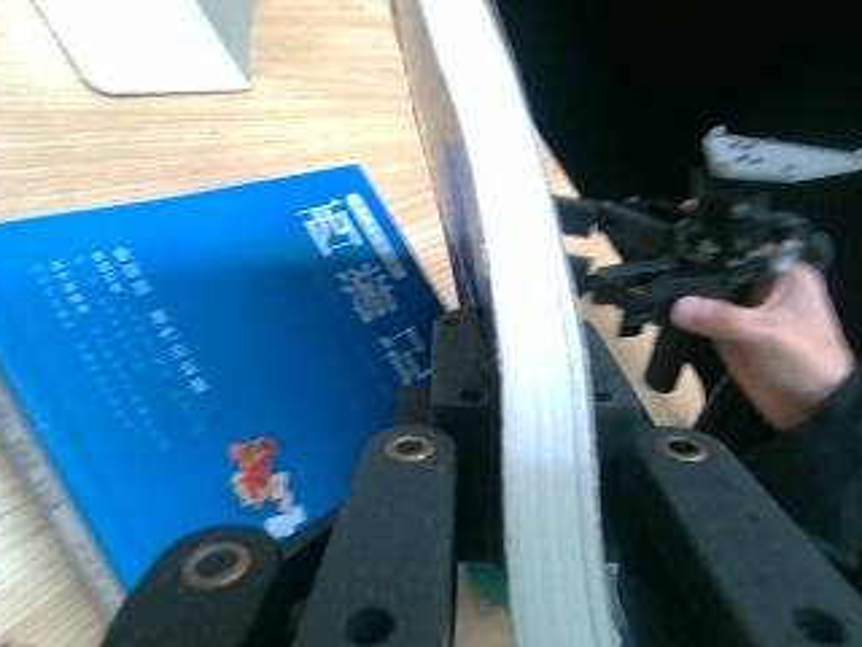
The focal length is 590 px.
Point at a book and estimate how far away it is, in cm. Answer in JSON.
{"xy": [187, 332], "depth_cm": 19.5}
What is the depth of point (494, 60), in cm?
7.1
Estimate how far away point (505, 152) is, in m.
0.07
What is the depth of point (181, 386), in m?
0.19
